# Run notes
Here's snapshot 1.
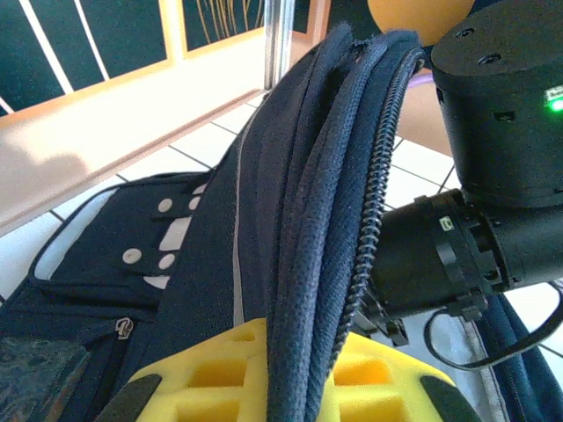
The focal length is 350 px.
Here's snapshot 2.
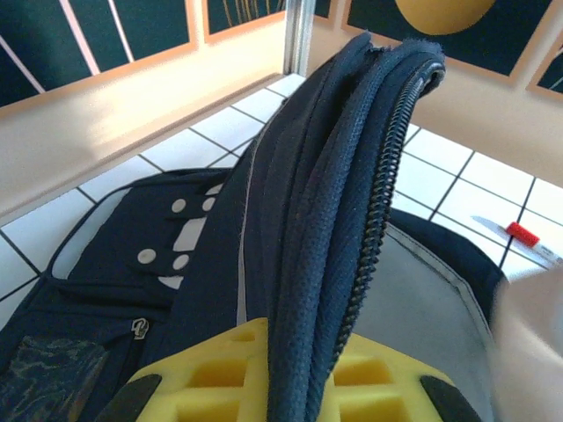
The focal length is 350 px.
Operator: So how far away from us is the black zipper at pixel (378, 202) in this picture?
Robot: 2.6 inches
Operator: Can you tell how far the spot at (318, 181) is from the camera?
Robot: 2.8 inches
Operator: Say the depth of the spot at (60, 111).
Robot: 17.5 inches
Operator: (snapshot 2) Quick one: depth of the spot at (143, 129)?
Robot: 22.0 inches
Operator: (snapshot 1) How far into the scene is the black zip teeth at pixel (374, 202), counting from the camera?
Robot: 2.5 inches
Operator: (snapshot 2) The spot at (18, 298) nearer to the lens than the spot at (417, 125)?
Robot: Yes
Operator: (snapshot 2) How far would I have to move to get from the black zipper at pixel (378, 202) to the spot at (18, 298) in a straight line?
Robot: 16.5 inches
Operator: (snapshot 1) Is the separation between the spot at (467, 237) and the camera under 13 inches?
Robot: Yes
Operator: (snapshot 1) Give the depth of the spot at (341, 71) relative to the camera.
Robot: 3.5 inches
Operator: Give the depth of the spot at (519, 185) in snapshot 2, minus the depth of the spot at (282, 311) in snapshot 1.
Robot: 19.0 inches
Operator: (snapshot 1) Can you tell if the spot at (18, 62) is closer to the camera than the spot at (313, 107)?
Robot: No
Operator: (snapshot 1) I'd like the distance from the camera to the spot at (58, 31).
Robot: 15.9 inches
